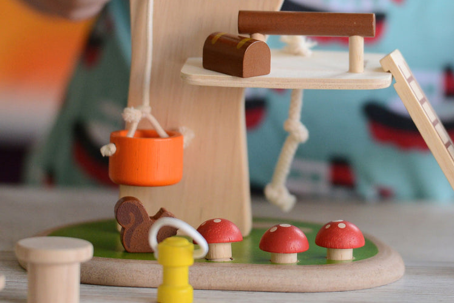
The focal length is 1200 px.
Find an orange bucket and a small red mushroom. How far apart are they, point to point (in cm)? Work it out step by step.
Orange bucket: at (146, 158), depth ≈ 54.6 cm
Small red mushroom: at (340, 239), depth ≈ 53.8 cm
Offset across the image ≈ 9.5 cm
Depth offset = 54.6 − 53.8 = 0.8 cm
Distance = √(offset across the image² + depth offset²) = √(9.5² + 0.8²) = 9.5 cm
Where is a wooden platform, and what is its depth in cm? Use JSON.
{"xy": [241, 266], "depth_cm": 52.9}
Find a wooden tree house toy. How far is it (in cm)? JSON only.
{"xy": [240, 8], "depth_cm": 57.0}
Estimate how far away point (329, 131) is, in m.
0.780
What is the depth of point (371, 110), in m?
0.778
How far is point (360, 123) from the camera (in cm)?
77.9
